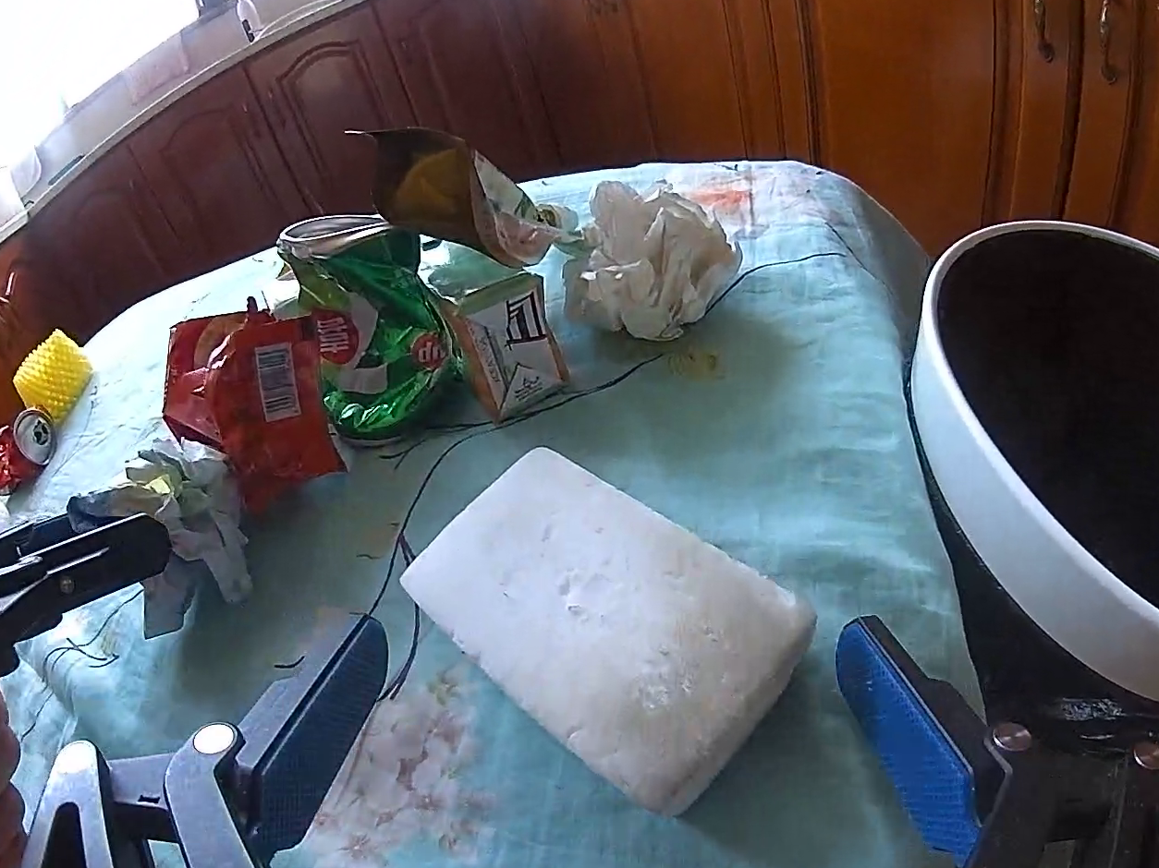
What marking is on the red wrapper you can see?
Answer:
A barcode
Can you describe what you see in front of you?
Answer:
I see a cloth-covered surface with a white block in front of my gripper and a group of crumpled wrappers, paper and packaging behind it. A dark-lined container with a pale rim stands on the right. Wooden cabinets line the background.
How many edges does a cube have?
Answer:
Twelve
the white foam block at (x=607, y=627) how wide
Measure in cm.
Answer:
~4.7 centimetres
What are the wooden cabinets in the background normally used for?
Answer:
They are normally used for storing things.
